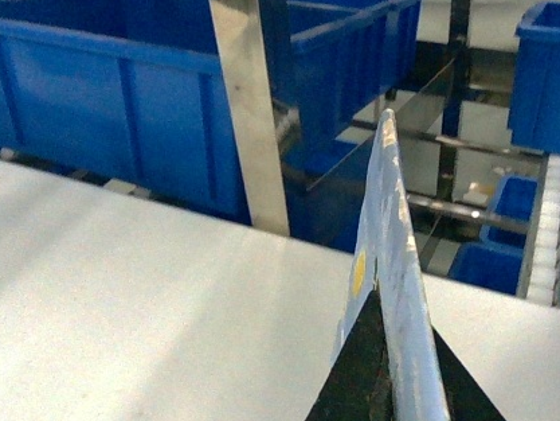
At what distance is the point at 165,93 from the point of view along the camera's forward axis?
0.531 m

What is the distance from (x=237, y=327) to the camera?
39.9 centimetres

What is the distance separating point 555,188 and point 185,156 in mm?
443

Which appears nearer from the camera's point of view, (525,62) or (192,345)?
(192,345)

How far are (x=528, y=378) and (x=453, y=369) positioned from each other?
0.308 metres

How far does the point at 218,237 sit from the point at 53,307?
0.136m

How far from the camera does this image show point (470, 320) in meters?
0.377

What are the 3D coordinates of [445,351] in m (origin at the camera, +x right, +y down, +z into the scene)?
(0.024, 0.021, 0.078)

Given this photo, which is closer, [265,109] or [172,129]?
[265,109]

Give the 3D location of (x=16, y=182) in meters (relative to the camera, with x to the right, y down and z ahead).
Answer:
(-0.264, -0.030, 0.573)

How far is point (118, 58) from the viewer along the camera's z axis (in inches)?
21.38

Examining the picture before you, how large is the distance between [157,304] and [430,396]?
1.229 feet

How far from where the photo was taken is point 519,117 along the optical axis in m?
0.727

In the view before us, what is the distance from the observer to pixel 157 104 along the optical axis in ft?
1.783

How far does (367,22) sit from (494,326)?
1.630ft

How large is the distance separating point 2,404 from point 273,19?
30.6cm

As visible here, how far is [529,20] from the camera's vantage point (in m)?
0.706

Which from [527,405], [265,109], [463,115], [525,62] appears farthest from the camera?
[463,115]

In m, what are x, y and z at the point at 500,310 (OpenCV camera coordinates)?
(0.161, 0.073, 0.382)

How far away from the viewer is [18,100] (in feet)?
2.151

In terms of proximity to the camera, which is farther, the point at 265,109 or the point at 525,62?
the point at 525,62

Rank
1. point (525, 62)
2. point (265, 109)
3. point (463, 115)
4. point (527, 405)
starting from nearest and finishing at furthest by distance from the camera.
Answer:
point (527, 405)
point (265, 109)
point (525, 62)
point (463, 115)

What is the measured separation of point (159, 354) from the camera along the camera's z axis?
1.279 feet
